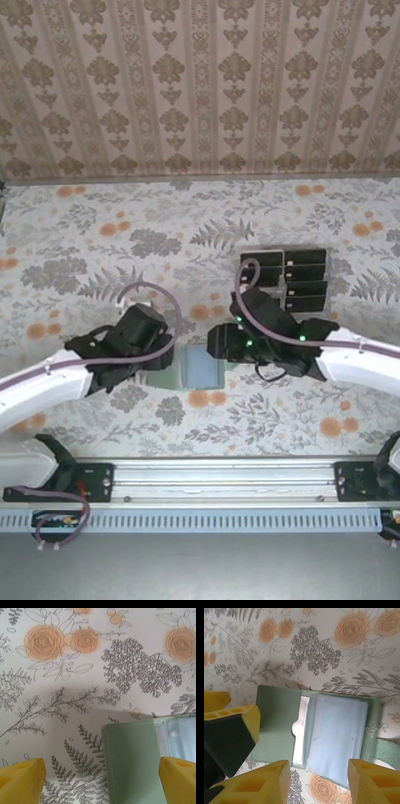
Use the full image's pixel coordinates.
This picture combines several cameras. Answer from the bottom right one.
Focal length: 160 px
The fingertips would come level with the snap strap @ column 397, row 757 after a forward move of 0.049m.
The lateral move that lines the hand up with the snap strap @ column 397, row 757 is 0.078m right.
